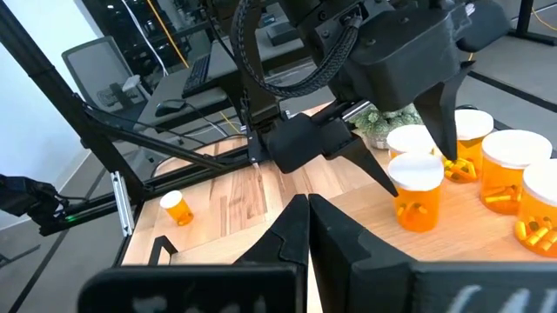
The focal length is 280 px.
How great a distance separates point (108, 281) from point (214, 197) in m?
0.63

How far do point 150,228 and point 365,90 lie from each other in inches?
24.01

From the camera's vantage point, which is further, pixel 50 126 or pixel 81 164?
pixel 81 164

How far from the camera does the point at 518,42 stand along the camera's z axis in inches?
101.05

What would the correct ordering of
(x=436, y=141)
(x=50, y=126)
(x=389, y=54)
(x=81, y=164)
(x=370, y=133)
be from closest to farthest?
1. (x=389, y=54)
2. (x=436, y=141)
3. (x=370, y=133)
4. (x=50, y=126)
5. (x=81, y=164)

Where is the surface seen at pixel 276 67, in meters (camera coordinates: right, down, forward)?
(-0.027, -0.309, 0.977)

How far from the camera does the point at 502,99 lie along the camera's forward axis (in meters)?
1.98

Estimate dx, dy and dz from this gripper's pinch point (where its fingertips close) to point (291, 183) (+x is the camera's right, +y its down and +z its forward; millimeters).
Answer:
(4, 39, 501)

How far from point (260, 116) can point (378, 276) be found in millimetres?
587

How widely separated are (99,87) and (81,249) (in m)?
1.33

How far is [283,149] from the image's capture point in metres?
0.23

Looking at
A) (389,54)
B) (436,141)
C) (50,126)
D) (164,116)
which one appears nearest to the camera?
(389,54)

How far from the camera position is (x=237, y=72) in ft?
3.21

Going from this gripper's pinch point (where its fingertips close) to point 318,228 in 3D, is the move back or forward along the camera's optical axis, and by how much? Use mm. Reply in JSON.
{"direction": "back", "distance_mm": 26}

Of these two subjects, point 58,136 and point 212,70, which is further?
point 58,136

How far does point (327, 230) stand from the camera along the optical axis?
0.244ft

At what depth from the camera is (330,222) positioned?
0.08 metres

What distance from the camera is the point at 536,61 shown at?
7.285ft

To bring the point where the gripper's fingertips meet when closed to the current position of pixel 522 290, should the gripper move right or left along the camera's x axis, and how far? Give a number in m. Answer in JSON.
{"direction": "right", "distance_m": 0.019}

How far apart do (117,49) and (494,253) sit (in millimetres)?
2980

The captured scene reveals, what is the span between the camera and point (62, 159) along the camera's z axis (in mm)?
2852

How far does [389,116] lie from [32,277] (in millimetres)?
2657

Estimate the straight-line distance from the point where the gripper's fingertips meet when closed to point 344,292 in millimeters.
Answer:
47

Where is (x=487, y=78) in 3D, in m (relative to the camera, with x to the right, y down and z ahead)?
(1.624, -0.622, 2.232)

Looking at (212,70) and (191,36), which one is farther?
(191,36)

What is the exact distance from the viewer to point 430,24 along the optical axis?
159 millimetres

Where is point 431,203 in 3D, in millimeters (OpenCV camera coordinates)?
(129, 42, 247)
